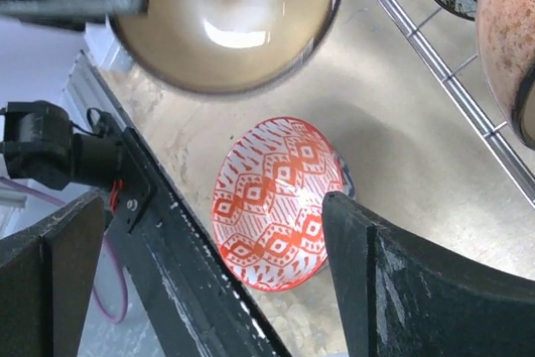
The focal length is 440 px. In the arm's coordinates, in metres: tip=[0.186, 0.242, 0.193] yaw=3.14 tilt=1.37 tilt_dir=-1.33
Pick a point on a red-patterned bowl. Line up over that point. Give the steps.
Red-patterned bowl: pixel (282, 166)
Spot straight below the gripper: (449, 248)
Gap right in the image ≈ -0.105 m
Gap up in the image ≈ 0.074 m
Image right, in the arm's axes = (cos(yaw), sin(yaw)) = (cos(3.14), sin(3.14)) = (-1.000, 0.002)
Image up, in the arm's axes = (-sin(yaw), cos(yaw)) = (-0.002, -1.000)
Move = gap right * image right + gap up * image up = -0.105 * (-1.000, 0.002) + 0.074 * (-0.002, -1.000) = (0.105, -0.074) m
Goal = tip + move = (0.186, 0.242) + (0.105, -0.074) = (0.291, 0.168) m
Length of the move = sqrt(0.105^2 + (-0.074)^2) = 0.128 m
Lined up before the move (within 0.02 m)? 0.128 >= 0.02, so no
